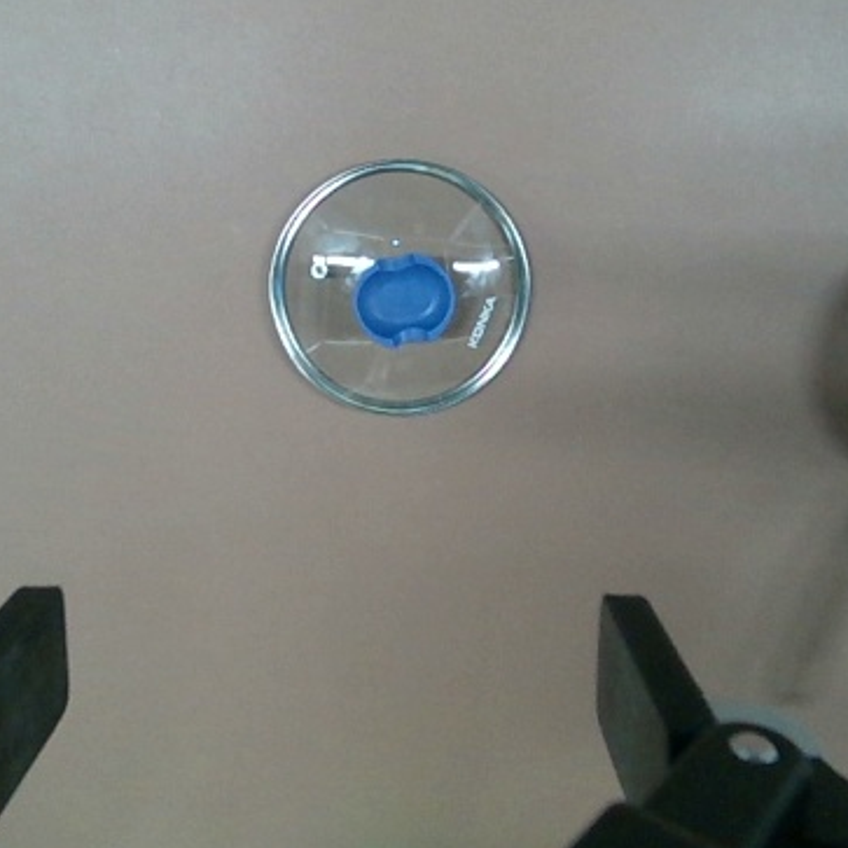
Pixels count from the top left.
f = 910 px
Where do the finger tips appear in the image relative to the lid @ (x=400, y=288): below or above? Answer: In the image, the finger tips are below the lid @ (x=400, y=288).
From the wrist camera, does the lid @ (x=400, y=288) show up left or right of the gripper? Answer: It's right for the lid @ (x=400, y=288).
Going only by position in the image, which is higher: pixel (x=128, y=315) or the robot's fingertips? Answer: Pixel (x=128, y=315) is higher in the image.
